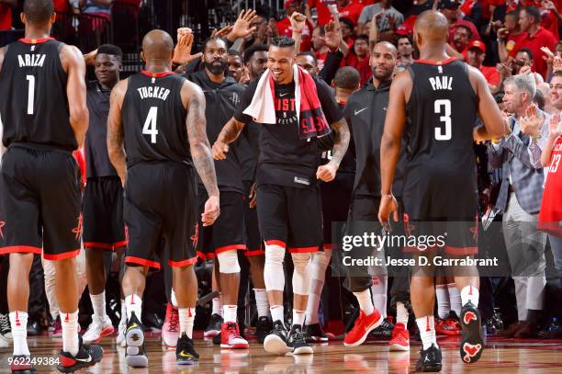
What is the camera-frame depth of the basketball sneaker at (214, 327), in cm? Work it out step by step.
Opposite edges: (218, 314), (213, 342)
Real size parallel to the image plane ≈ 26.6 cm
Size in pixels = sqrt((218 - 213)^2 + (342 - 314)^2) = 28 px
Focal length ≈ 1990 px
Distance from the camera = focal length * real size / size in pixels = 1990 * 26.6 / 28 = 1890.5 cm
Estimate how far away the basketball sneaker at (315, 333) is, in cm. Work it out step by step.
Opposite edges: (305, 335), (326, 335)
Real size parallel to the image plane ≈ 19.4 cm
Size in pixels = 326 - 305 = 21 px
Distance from the camera = focal length * real size / size in pixels = 1990 * 19.4 / 21 = 1838.4 cm
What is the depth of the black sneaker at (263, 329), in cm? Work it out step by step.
Opposite edges: (263, 316), (262, 343)
Real size parallel to the image plane ≈ 24.5 cm
Size in pixels = sqrt((263 - 262)^2 + (343 - 316)^2) = 27 px
Distance from the camera = focal length * real size / size in pixels = 1990 * 24.5 / 27 = 1805.7 cm
